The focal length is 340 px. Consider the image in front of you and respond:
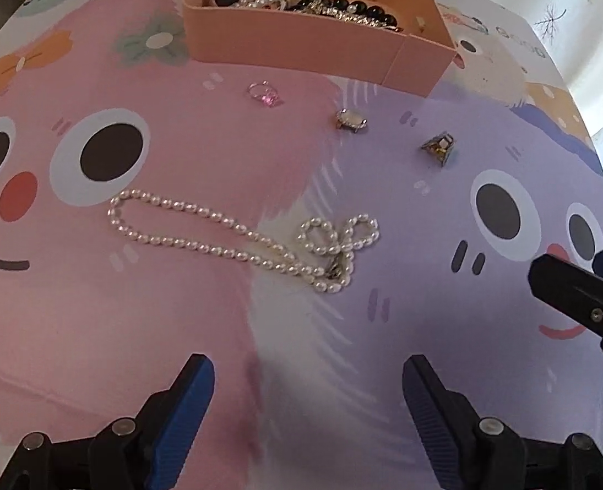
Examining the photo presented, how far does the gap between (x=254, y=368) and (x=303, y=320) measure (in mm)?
33

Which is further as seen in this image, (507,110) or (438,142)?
(507,110)

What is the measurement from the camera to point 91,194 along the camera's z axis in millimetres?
163

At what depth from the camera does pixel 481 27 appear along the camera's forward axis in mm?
291

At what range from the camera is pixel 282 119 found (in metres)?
0.195

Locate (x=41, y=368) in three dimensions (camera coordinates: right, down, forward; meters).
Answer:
(-0.137, 0.062, 0.129)

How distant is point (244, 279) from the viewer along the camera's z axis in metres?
0.162

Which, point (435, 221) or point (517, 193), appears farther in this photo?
point (517, 193)

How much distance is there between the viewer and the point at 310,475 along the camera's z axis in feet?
0.443

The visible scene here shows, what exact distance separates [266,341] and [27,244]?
15.0 centimetres

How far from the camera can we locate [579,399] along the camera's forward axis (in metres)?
0.166

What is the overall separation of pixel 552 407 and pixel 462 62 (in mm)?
292

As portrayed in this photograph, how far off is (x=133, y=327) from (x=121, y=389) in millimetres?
32

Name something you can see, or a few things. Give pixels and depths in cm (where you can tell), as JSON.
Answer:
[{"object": "pale-stone ring", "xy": [350, 119]}, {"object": "pink box", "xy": [308, 44], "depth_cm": 19.0}, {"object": "pink-stone ring", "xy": [265, 93]}, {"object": "white pearl necklace", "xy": [231, 239]}, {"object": "dark angular ring", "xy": [440, 147]}]

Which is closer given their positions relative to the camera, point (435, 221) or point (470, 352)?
point (470, 352)

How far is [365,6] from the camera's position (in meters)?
0.229

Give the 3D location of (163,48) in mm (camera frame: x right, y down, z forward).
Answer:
(-102, -147, 206)

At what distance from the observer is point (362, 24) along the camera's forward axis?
0.171 m
